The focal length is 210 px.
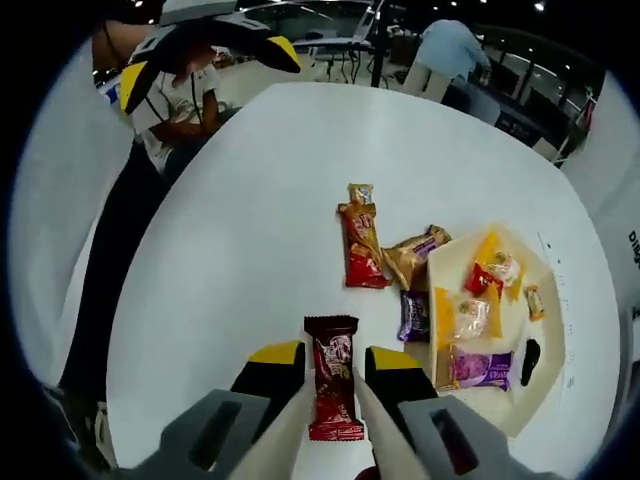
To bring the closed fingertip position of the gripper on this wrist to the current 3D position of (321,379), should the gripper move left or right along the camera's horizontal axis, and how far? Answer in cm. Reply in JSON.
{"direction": "left", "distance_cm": 1.9}

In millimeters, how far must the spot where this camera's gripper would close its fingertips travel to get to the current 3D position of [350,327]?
14

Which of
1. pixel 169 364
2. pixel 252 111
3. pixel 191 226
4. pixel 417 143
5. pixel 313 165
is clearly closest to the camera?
pixel 169 364

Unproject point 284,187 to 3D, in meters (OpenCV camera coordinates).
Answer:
(-0.055, -0.069, 0.228)

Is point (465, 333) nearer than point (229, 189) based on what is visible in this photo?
Yes

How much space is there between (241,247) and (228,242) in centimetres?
1.6

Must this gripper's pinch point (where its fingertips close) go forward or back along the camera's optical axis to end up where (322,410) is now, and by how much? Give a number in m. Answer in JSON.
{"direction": "back", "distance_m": 0.022}

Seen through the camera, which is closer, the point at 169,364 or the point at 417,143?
the point at 169,364

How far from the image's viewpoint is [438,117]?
0.39m

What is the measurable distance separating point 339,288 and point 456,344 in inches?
4.31

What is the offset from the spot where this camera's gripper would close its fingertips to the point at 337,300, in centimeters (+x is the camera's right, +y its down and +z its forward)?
(-0.8, -1.4, 3.9)

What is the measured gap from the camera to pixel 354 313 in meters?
0.16

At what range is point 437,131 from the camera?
0.34 m

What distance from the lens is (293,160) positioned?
25.4 centimetres

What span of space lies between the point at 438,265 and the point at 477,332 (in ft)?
0.22

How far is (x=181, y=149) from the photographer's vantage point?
59.2 cm

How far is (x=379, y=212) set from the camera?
0.21 m

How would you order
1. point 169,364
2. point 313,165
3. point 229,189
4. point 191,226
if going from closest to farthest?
point 169,364, point 191,226, point 229,189, point 313,165

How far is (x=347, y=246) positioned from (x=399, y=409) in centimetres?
15.0

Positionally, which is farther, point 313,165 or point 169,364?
point 313,165

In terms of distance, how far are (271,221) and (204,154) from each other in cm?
20.2

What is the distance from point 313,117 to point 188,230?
0.28 m

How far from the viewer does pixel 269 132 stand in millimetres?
295

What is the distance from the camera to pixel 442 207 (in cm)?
22.6

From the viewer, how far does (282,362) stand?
0.08m

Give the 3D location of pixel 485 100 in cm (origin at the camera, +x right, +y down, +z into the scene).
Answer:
(149.9, -145.9, 126.5)

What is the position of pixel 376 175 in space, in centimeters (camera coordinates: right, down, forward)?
(5.4, -9.0, 24.6)
